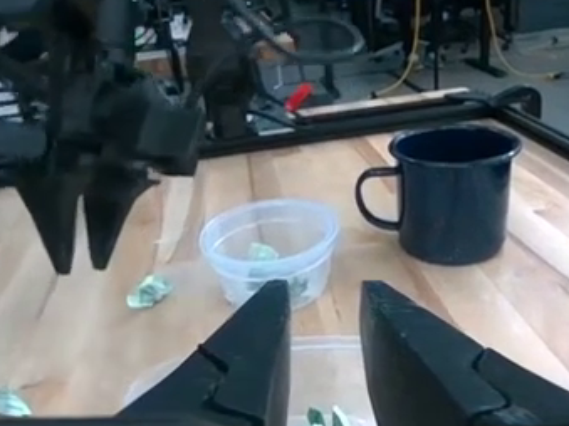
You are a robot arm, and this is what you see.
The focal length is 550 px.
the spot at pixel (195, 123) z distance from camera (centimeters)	36.5
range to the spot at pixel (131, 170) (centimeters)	39.6
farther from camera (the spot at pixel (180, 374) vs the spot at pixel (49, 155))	spot at pixel (49, 155)
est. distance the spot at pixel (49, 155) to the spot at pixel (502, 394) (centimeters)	32.6
